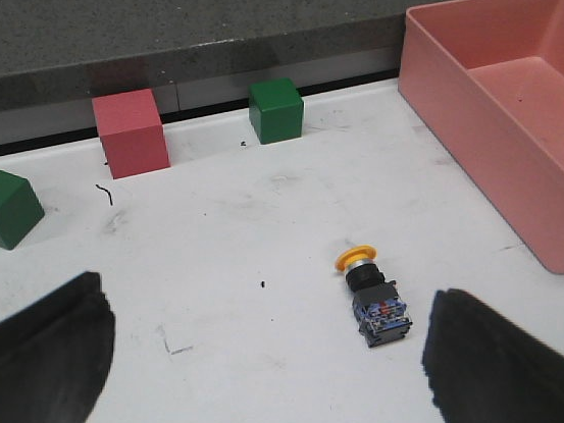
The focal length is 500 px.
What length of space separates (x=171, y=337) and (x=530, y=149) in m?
0.34

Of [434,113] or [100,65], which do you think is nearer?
[100,65]

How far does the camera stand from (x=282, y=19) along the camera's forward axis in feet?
1.80

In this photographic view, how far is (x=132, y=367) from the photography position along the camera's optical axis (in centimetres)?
39.1

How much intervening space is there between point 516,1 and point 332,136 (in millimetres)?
271

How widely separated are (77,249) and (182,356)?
149 mm

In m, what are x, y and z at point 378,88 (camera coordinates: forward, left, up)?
(0.626, -0.122, 0.155)

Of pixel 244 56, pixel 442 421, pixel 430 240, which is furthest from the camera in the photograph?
pixel 244 56

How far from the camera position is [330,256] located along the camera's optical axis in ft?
1.52

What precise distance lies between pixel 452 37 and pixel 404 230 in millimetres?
266

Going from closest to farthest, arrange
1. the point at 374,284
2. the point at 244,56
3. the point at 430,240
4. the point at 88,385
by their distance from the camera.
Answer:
1. the point at 88,385
2. the point at 374,284
3. the point at 430,240
4. the point at 244,56

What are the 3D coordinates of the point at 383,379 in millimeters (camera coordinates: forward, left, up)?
(391, -79, -130)

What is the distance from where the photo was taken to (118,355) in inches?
15.62

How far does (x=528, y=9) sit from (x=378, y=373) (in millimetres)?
481

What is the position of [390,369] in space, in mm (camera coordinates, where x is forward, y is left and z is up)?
(397, -85, -124)

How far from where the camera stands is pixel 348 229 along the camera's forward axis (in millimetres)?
485

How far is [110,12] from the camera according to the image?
546 mm

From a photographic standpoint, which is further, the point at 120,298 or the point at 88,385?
the point at 120,298

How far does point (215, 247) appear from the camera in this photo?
1.531 ft

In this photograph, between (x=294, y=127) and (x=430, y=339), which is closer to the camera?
(x=430, y=339)

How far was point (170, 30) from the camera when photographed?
0.53m

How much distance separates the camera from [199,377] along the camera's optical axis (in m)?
0.39

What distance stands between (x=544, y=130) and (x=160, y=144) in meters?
0.43
